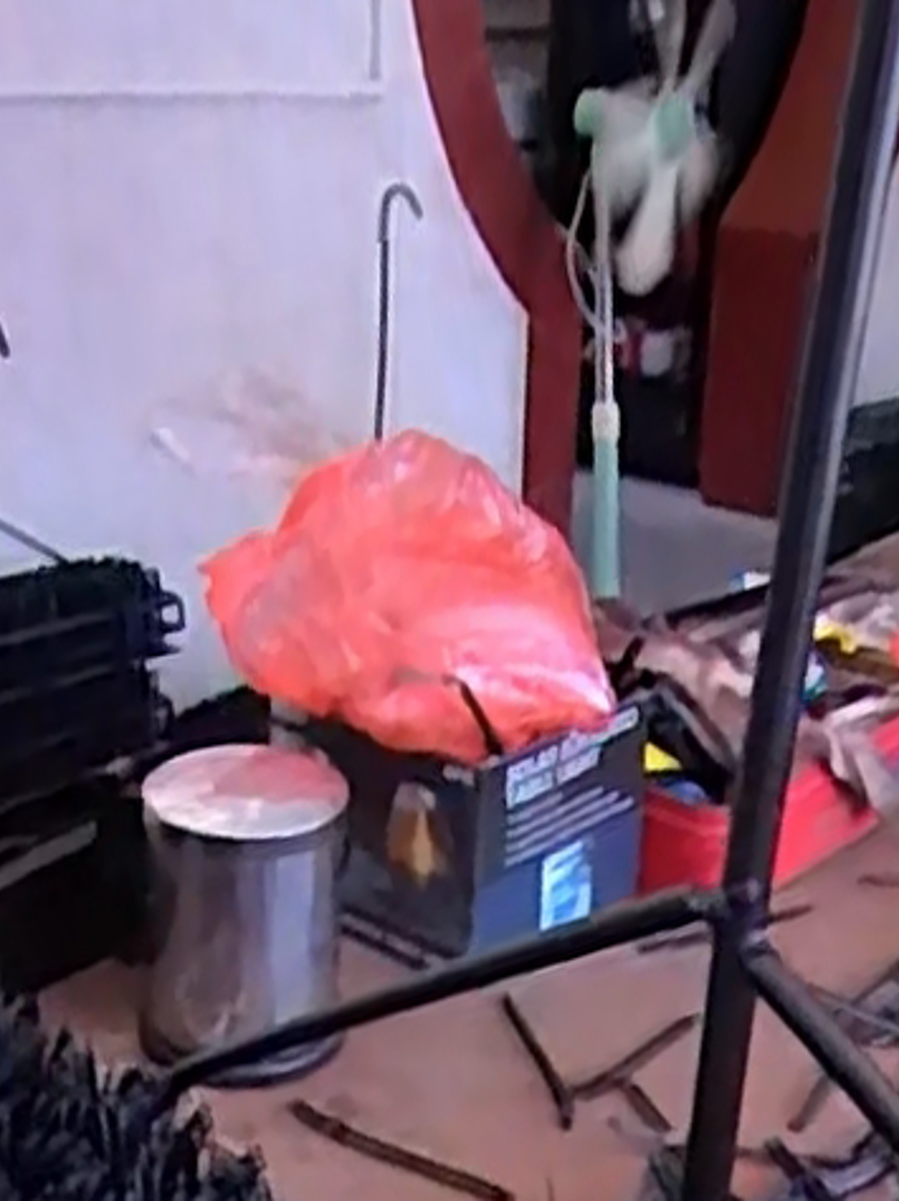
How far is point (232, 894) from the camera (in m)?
0.671
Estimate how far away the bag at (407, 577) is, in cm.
78.3
